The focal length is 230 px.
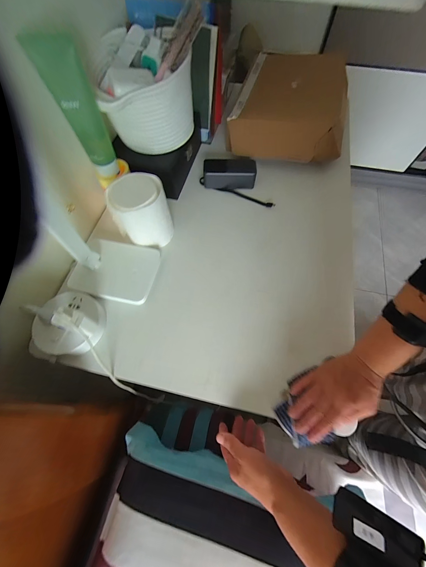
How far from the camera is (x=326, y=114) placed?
0.538 meters

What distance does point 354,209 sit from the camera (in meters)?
1.577

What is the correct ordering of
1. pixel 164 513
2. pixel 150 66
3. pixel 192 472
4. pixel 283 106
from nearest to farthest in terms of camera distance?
pixel 164 513 → pixel 192 472 → pixel 150 66 → pixel 283 106

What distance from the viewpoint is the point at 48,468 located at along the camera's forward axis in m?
0.343

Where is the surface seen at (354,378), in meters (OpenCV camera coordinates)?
(0.217, 0.147, 0.358)

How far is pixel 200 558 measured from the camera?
0.323 metres

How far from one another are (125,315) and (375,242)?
166.9cm

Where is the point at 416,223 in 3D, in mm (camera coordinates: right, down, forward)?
(1358, -405, 1543)

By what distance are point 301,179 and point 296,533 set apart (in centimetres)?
67.4

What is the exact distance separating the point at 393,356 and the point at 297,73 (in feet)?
1.721

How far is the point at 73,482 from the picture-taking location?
1.222 ft

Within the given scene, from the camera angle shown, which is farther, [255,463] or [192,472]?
[192,472]

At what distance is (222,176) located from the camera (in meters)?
0.568

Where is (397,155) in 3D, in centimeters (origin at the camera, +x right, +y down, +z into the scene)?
(117.1, -81.5, 146.5)

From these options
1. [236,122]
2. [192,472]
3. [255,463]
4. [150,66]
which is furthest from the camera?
[236,122]

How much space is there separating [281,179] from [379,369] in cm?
47.9

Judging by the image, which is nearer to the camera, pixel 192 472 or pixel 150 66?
pixel 192 472

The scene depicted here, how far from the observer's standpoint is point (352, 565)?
221 millimetres

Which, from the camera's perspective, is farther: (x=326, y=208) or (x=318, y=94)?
(x=326, y=208)

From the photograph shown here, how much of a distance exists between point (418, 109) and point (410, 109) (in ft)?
0.170

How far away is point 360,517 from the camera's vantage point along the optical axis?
223 mm

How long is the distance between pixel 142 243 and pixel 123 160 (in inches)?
7.39

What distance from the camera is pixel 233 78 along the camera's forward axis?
792mm
